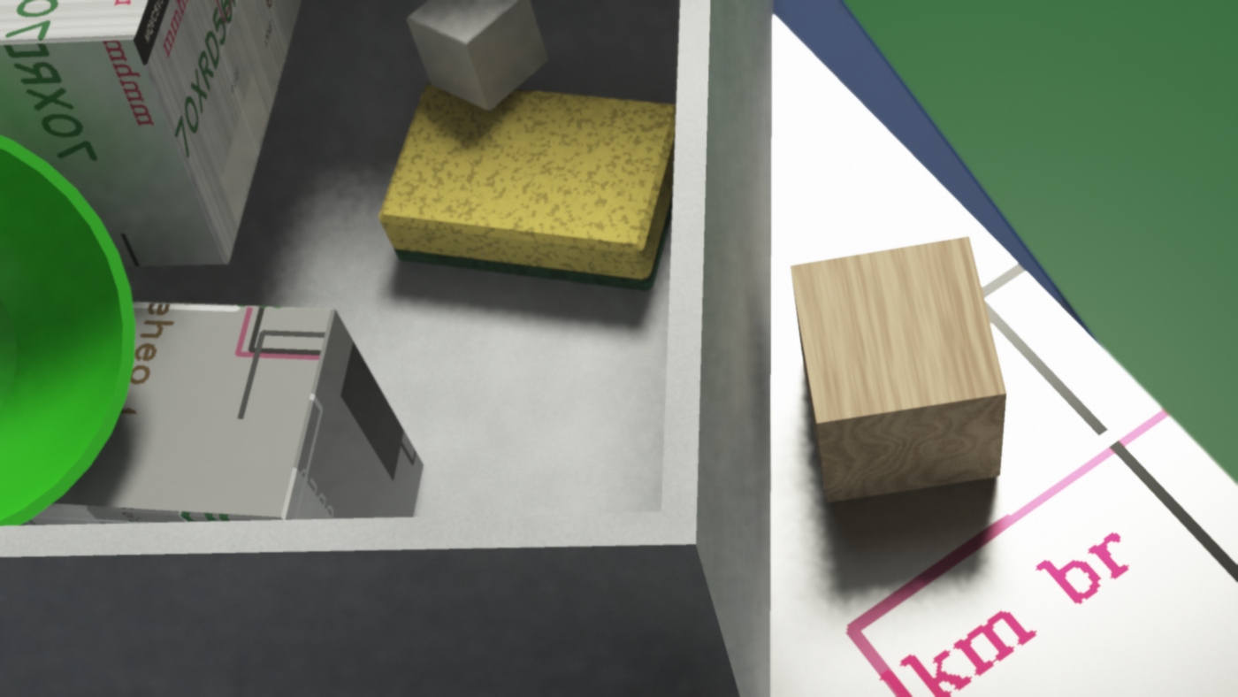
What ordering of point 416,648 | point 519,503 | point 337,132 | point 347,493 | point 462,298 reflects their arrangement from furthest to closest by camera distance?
point 337,132, point 462,298, point 519,503, point 347,493, point 416,648

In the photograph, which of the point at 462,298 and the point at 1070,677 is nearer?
the point at 1070,677

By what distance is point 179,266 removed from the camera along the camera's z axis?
0.577 m

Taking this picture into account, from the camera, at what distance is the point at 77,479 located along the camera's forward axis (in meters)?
0.433

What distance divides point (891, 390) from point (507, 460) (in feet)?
0.405

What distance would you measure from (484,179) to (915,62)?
1144 millimetres

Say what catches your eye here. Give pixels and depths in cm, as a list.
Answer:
- block (477, 47): 53.6 cm
- cube (900, 369): 46.5 cm

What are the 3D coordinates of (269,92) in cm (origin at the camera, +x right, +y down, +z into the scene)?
(-10.4, -7.6, 52.2)

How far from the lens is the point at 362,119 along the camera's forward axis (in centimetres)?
59.6

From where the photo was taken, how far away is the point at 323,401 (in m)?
0.442

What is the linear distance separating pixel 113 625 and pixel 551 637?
0.093 meters

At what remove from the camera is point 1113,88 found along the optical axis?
1576mm

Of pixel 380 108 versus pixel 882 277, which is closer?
pixel 882 277

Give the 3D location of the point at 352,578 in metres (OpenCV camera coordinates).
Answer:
(-0.052, 0.044, 0.340)

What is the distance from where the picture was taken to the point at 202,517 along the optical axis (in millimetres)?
424

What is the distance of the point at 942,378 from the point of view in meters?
0.462

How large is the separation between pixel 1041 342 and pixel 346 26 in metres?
0.267

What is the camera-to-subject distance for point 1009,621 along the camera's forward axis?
1.568 feet
